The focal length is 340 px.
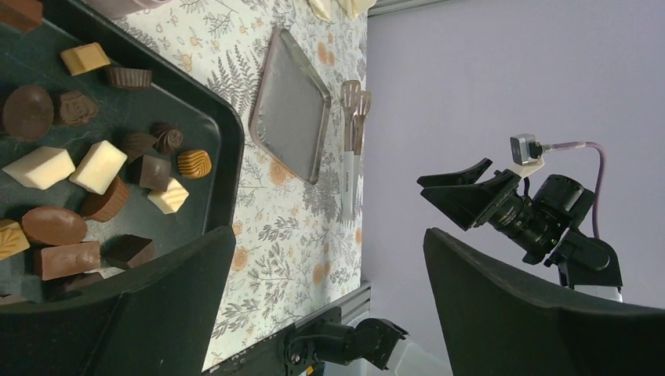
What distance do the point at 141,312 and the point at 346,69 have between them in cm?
71.0

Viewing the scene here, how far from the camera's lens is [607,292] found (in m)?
0.434

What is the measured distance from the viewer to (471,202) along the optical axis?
0.472m

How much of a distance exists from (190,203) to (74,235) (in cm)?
11.8

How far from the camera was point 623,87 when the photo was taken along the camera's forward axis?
68.0 centimetres

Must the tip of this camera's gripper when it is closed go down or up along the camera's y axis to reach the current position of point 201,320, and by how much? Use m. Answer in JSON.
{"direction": "down", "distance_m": 0.025}

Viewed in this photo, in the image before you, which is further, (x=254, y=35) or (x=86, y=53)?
(x=254, y=35)

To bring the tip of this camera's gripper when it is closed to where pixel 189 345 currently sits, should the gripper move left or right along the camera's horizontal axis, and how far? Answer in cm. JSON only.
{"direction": "left", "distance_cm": 4.3}

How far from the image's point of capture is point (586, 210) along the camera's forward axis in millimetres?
464

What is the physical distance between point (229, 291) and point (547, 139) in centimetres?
71.9

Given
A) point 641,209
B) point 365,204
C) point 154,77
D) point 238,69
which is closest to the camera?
point 154,77

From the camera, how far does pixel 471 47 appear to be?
0.807 m

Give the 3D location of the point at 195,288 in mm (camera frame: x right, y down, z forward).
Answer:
(-45, 31, 109)

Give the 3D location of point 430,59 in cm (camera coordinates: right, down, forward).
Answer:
(24.3, -33.3, 84.5)

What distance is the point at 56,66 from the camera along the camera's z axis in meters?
0.233

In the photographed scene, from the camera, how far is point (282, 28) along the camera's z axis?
47.8cm

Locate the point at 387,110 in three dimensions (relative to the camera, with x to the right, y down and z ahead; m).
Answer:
(0.140, -0.212, 0.882)

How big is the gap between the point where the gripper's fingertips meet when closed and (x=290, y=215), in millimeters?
378

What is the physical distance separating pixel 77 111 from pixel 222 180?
15.5cm

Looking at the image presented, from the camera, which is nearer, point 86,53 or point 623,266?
point 86,53

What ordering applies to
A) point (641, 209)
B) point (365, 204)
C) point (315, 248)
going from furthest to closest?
1. point (365, 204)
2. point (641, 209)
3. point (315, 248)

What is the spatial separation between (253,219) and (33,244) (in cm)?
24.1

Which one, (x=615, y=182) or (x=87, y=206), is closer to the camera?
(x=87, y=206)

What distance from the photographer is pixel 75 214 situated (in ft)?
0.757

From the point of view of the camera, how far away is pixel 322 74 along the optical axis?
0.621 m

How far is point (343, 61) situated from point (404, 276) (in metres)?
0.528

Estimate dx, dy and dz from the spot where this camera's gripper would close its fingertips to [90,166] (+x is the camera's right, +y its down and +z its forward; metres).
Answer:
(-0.173, -0.037, 0.090)
